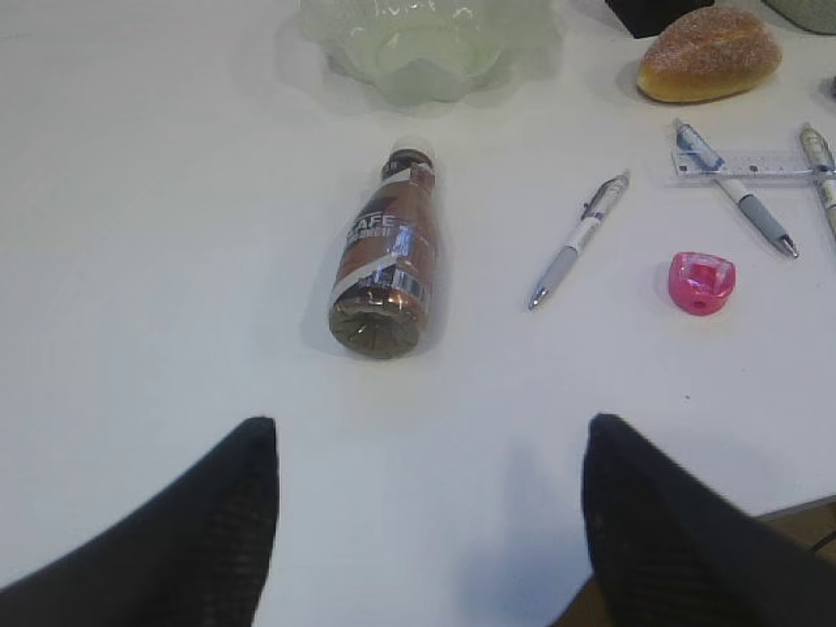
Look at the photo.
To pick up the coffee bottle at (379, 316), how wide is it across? 55 millimeters.
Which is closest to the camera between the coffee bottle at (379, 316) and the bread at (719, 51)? The coffee bottle.
